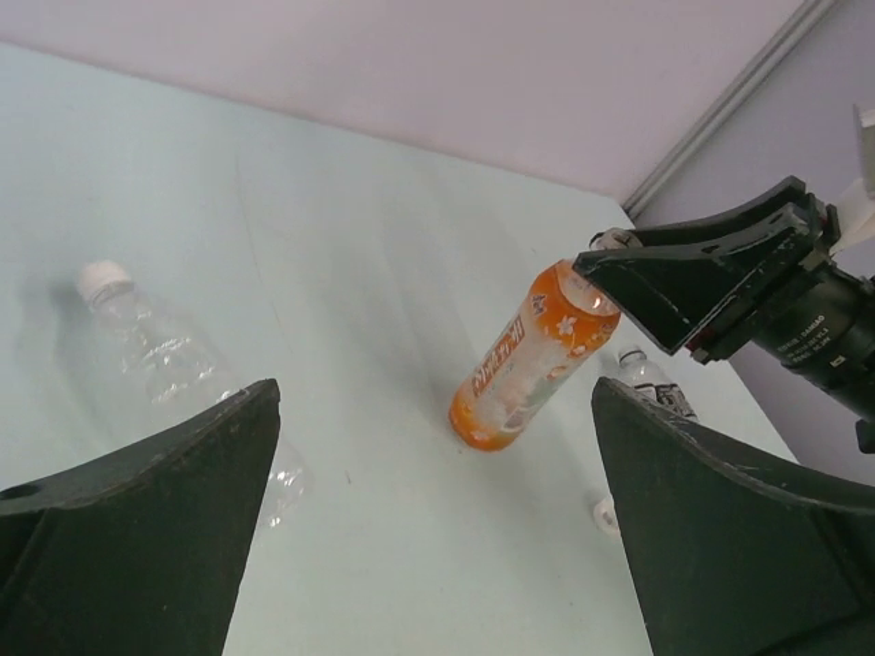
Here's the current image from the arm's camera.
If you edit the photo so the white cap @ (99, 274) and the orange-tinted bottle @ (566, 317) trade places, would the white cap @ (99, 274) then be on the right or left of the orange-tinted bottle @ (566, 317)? right
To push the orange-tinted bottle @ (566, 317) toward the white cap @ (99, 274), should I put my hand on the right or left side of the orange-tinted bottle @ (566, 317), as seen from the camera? right
